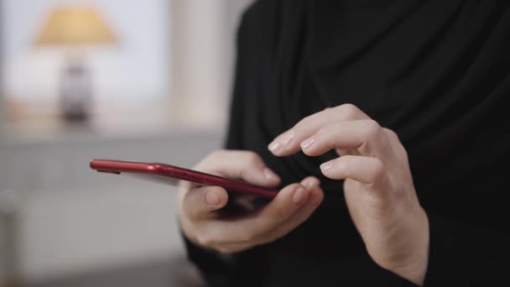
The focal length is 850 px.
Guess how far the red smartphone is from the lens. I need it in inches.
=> 25.1 inches
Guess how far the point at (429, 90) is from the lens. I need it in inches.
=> 27.6 inches
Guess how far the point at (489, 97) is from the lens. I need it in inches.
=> 27.2 inches
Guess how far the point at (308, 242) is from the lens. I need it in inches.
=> 30.3 inches
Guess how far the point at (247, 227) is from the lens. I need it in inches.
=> 28.1 inches
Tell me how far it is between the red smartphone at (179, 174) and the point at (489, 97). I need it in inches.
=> 10.2 inches
